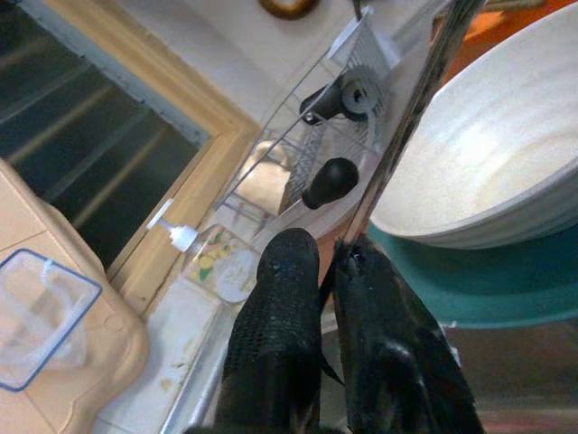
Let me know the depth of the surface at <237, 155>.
0.705 m.

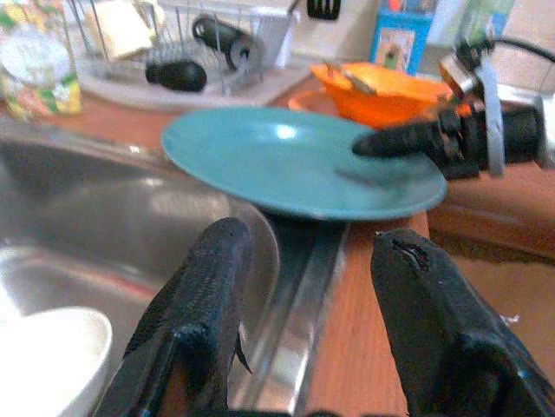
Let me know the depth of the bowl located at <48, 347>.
0.313 m.

